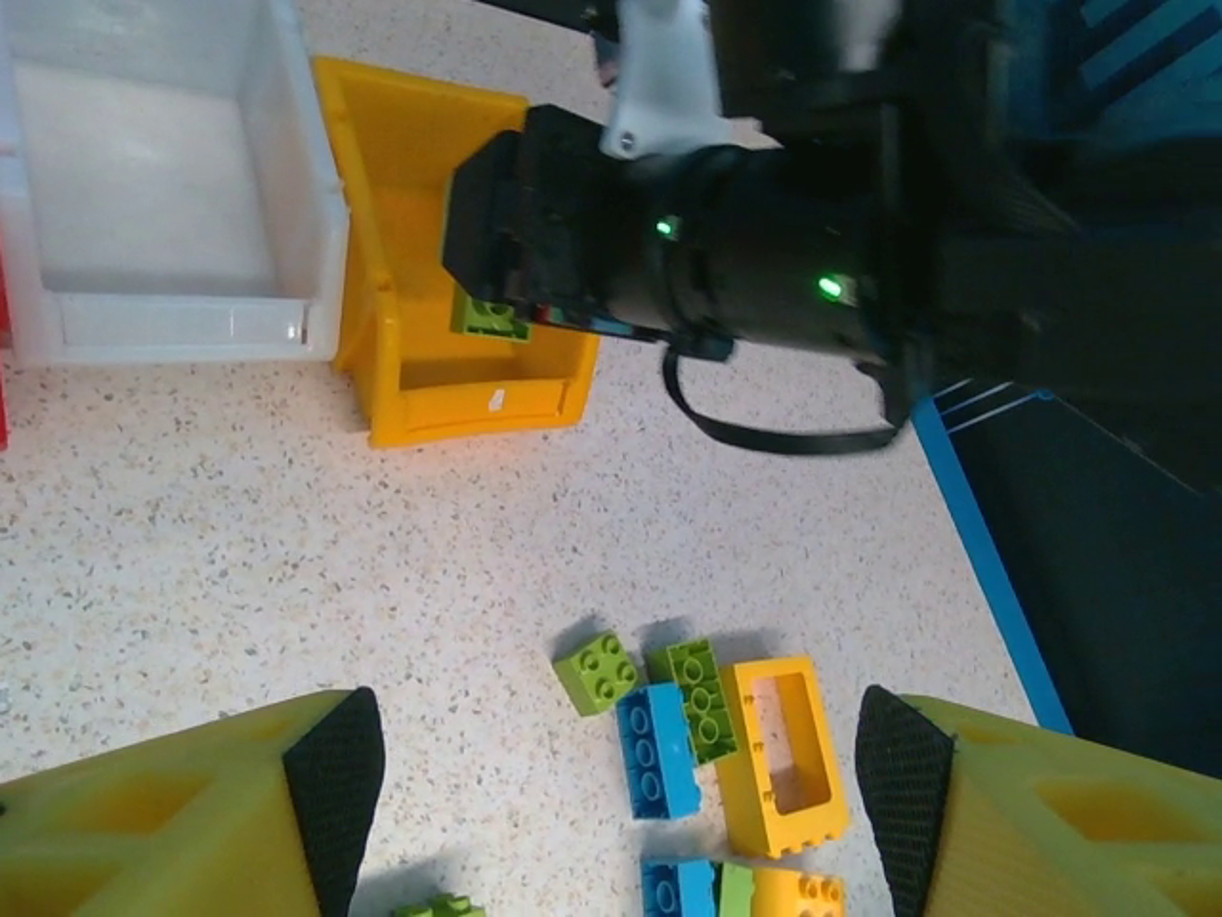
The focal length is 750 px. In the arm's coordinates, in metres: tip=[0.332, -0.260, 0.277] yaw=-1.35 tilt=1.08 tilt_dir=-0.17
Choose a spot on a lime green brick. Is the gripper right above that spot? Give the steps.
Lime green brick: pixel (600, 673)
Where the gripper would land: (234, 800)
Error right in the image ≈ 0.156 m
Error up in the image ≈ 0.063 m
Image right, in the arm's axes = (cos(yaw), sin(yaw)) = (cos(-1.35), sin(-1.35)) = (0.219, -0.976)
Image up, in the arm's axes = (-sin(yaw), cos(yaw)) = (0.976, 0.219)
Move = error right × image right + error up × image up = 0.156 × (0.219, -0.976) + 0.063 × (0.976, 0.219) = (0.096, -0.138) m
Goal = tip + move = (0.332, -0.260) + (0.096, -0.138) = (0.428, -0.398) m
Distance to move = √(0.096² + (-0.138)²) = 0.168 m
Lined up (within 0.02 m)? 0.168 ≥ 0.02, so no
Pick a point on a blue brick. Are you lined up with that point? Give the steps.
Blue brick: pixel (659, 763)
Where the gripper would land: (234, 800)
Error right in the image ≈ 0.184 m
Error up in the image ≈ 0.022 m
Image right, in the arm's axes = (cos(yaw), sin(yaw)) = (cos(-1.35), sin(-1.35)) = (0.219, -0.976)
Image up, in the arm's axes = (-sin(yaw), cos(yaw)) = (0.976, 0.219)
Move = error right × image right + error up × image up = 0.184 × (0.219, -0.976) + 0.022 × (0.976, 0.219) = (0.062, -0.175) m
Goal = tip + move = (0.332, -0.260) + (0.062, -0.175) = (0.394, -0.435) m
Distance to move = √(0.062² + (-0.175)²) = 0.186 m
Lined up (within 0.02 m)? 0.186 ≥ 0.02, so no
